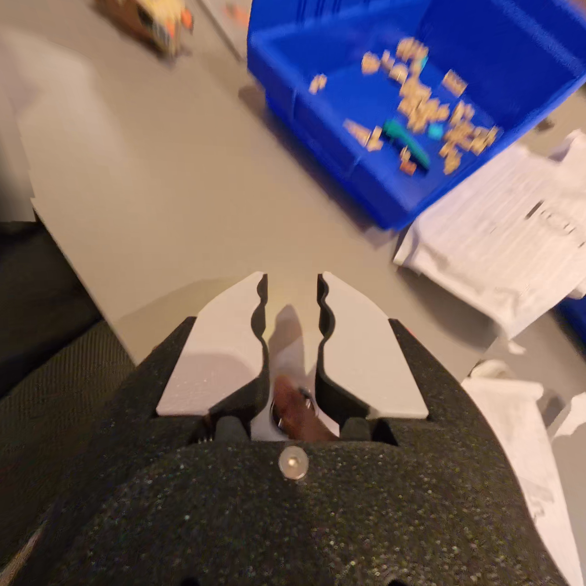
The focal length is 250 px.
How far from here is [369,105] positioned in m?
0.289

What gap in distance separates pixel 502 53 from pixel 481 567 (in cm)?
46.7

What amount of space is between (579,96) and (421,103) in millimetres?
364

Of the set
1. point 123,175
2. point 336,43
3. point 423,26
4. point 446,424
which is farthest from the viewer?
point 423,26

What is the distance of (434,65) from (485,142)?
137 millimetres

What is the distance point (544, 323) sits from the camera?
12.48 inches

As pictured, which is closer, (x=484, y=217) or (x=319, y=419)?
(x=319, y=419)

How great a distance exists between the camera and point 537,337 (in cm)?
30.7

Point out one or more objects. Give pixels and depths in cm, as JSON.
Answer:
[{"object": "lego model", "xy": [149, 22], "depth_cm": 22.3}, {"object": "blue bin", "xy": [316, 133], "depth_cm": 20.9}]

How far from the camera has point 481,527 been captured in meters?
0.042

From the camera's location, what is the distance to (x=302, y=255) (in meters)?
0.214

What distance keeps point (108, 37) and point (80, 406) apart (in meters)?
0.352

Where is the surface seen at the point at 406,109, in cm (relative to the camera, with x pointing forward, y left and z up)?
(29.7, -13.8, 22.2)

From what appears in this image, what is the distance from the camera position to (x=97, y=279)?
0.570 ft

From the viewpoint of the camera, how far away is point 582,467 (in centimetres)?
25.4

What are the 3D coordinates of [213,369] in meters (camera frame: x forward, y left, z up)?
(0.073, 0.024, -0.023)

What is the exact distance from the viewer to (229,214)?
21.1cm

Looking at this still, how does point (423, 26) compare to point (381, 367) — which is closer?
point (381, 367)
